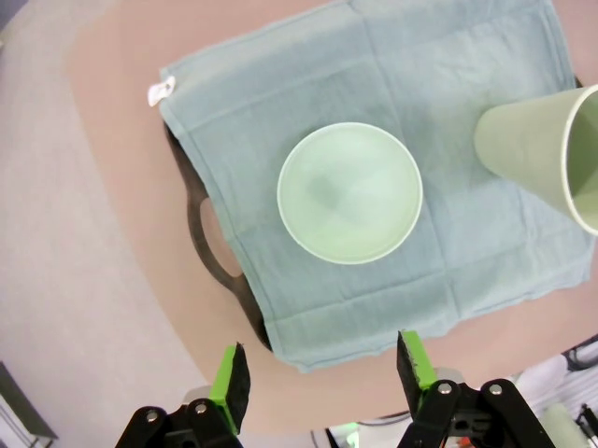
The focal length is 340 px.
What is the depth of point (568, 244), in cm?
28.8
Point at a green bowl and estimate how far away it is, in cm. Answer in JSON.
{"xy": [350, 193], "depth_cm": 30.5}
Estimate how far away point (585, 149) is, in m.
0.173
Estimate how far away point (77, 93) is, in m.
0.320
